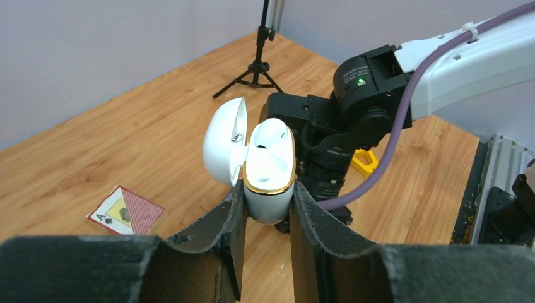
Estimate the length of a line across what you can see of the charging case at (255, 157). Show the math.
True size: about 4.8 cm
Opposite edges: (213, 114), (292, 195)
Apparent size = sqrt((292 - 213)^2 + (195 - 114)^2) = 113 px
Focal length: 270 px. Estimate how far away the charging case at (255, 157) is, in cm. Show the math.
Depth = focal length * true size / apparent size = 270 * 4.8 / 113 = 11.5 cm
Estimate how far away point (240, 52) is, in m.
0.773
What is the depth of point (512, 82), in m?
0.231
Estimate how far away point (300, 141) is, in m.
0.298
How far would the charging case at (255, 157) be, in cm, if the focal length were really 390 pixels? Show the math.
Depth = focal length * true size / apparent size = 390 * 4.8 / 113 = 16.6 cm
